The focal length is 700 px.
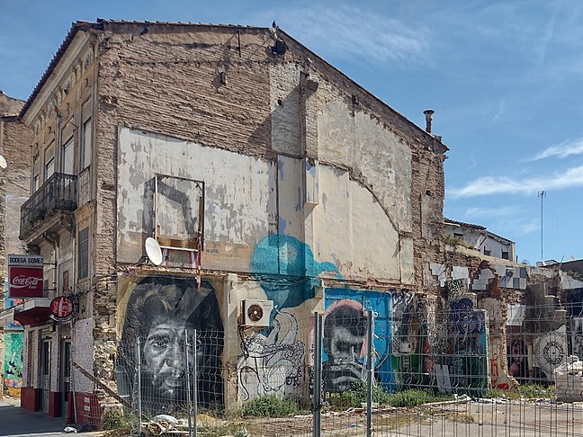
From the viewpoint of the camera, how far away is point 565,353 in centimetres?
1646

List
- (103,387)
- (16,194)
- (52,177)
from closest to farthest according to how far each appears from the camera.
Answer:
(103,387)
(52,177)
(16,194)

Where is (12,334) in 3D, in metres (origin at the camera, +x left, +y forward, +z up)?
(12.17, 30.87, -5.04)

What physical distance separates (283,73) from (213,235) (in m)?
6.07

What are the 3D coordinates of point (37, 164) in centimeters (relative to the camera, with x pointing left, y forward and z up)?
(908, 2528, 195)

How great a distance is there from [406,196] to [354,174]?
2.69 metres

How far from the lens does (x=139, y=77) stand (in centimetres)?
1962

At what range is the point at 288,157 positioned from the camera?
73.3 feet

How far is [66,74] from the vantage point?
21612 mm

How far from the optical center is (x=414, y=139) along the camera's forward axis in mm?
26183

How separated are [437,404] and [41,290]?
12436 mm

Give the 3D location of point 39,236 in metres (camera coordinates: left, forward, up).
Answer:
(7.92, 22.20, -0.58)

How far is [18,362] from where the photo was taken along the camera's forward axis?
99.9 feet

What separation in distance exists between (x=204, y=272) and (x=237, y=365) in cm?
280

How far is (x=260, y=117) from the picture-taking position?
2188 centimetres

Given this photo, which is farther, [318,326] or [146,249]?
[146,249]

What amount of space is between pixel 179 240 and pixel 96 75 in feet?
16.4

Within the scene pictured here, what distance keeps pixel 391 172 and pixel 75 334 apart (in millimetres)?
12149

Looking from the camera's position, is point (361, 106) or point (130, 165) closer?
point (130, 165)

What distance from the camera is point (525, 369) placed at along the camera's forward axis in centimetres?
2426

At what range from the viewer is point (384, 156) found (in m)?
24.9

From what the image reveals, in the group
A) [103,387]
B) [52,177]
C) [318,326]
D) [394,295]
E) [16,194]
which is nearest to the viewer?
[318,326]

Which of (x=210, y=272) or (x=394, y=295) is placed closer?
(x=210, y=272)
